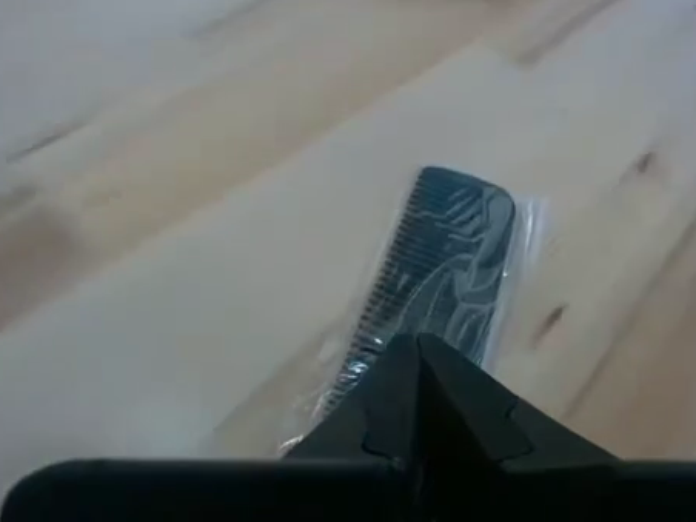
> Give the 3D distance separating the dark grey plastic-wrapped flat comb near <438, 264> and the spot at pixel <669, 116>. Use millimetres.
Close to 105 millimetres.
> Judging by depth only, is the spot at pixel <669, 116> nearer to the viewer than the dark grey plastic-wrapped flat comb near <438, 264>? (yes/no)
no
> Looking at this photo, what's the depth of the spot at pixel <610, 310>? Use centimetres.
Estimated at 12.1 centimetres.
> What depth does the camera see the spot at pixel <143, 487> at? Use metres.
Depth: 0.034 metres.
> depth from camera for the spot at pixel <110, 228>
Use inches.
Around 4.4 inches.
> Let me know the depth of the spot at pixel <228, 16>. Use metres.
0.147 metres.
